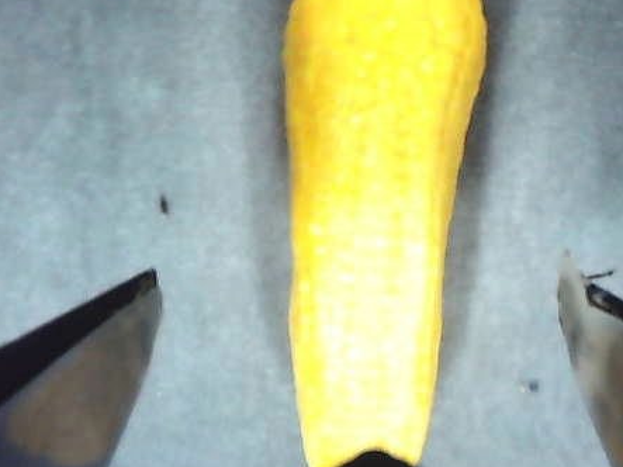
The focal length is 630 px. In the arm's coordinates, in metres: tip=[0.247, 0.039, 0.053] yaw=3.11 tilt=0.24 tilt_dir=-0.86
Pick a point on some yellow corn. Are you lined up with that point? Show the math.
Yellow corn: at (376, 211)
Where the gripper would land: (385, 276)
Offset right in the image ≈ -0.002 m
Offset up in the image ≈ 0.015 m
Image right, in the arm's axes = (cos(yaw), sin(yaw)) = (cos(3.11), sin(3.11)) = (-1.000, 0.032)
Image up, in the arm's axes = (-sin(yaw), cos(yaw)) = (-0.032, -1.000)
Move = offset right × image right + offset up × image up = -0.002 × (-1.000, 0.032) + 0.015 × (-0.032, -1.000) = (0.002, -0.015) m
New position = tip + move = (0.247, 0.039) + (0.002, -0.015) = (0.249, 0.024) m
Length of the move = √(0.002² + (-0.015)²) = 0.015 m
Lined up (within 0.02 m)? 0.015 < 0.02, so yes
